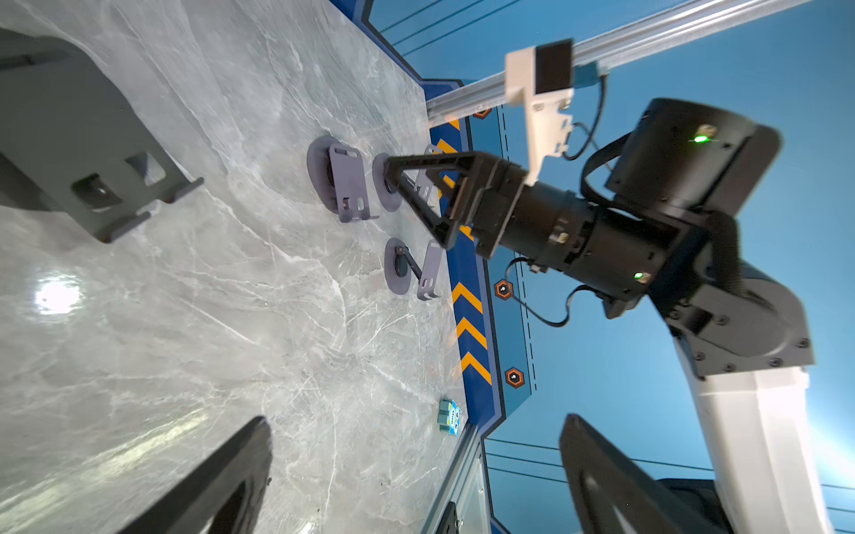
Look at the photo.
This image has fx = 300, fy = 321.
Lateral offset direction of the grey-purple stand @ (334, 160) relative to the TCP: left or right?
left

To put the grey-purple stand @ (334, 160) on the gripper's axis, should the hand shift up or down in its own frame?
up

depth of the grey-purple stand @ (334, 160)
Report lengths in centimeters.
32.1cm

